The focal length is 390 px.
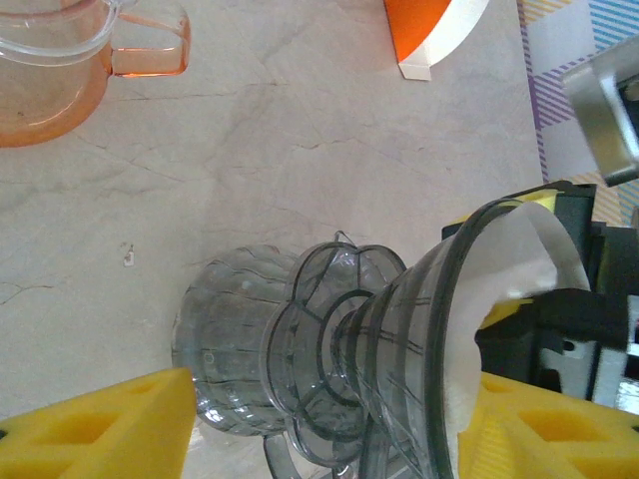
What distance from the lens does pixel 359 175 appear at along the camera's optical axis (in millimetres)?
332

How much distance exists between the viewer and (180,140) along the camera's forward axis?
0.771 feet

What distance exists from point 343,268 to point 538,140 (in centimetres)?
61.7

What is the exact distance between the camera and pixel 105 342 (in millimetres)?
198

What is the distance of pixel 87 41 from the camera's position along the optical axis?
0.401ft

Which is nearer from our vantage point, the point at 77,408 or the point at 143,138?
the point at 77,408

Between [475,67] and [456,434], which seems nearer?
[456,434]

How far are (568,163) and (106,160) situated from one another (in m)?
0.665

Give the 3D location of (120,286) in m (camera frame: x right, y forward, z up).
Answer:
(-0.102, 0.206, -0.024)

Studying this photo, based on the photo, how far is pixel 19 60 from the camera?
0.114m

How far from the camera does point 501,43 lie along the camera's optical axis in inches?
21.53

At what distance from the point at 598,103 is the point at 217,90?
21.1cm

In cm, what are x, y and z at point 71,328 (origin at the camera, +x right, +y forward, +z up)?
(-11.9, 19.0, -4.3)

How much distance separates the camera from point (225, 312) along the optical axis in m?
0.193

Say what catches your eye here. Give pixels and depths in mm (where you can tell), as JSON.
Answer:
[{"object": "orange-and-white pack", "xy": [429, 25], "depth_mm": 348}, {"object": "smoke-grey dripper", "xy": [394, 368], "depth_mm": 105}, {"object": "ribbed glass server", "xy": [225, 345]}, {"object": "orange-tinted cup", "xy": [61, 60], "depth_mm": 119}, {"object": "white coffee filter", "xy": [509, 280], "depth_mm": 102}]

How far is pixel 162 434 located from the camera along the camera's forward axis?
7.5 centimetres

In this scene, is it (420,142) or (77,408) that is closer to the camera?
(77,408)

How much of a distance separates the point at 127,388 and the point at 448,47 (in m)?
0.416
